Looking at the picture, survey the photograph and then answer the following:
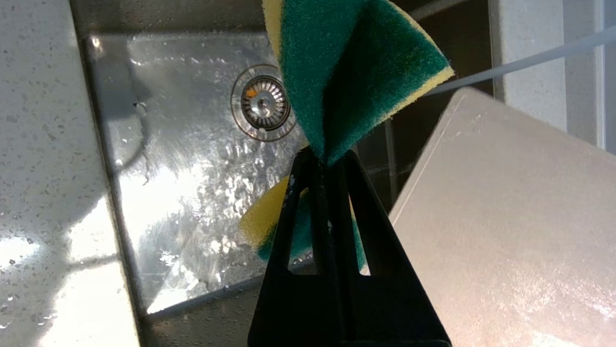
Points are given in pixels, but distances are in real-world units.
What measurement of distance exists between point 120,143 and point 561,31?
63.9cm

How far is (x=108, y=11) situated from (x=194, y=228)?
276 mm

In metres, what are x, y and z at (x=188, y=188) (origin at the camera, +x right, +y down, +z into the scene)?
(-0.159, 0.021, 0.499)

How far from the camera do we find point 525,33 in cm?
52.0

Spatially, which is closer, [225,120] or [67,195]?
[67,195]

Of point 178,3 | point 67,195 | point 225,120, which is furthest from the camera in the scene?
point 225,120

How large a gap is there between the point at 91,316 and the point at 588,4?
74.3 cm

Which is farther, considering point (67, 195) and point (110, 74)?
point (110, 74)

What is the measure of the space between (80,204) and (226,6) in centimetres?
28.0

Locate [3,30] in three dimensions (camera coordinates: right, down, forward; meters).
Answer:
(-0.196, -0.092, 0.234)

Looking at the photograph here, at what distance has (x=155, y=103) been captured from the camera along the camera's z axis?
0.471 metres

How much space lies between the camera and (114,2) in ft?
1.198

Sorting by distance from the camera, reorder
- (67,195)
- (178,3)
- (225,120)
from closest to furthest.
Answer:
1. (67,195)
2. (178,3)
3. (225,120)

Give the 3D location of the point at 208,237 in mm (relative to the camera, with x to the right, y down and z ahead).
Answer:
(-137, 88, 515)

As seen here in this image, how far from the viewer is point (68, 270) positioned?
10.16 inches

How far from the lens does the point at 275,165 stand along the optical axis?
0.565 metres

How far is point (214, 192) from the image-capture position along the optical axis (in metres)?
0.517

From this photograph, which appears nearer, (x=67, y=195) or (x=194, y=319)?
(x=67, y=195)

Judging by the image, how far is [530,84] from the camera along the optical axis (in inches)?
22.17

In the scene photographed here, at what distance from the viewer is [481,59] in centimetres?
51.8

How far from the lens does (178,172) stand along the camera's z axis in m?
0.491

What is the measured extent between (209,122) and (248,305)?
0.823 feet

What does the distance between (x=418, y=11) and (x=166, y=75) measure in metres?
0.369
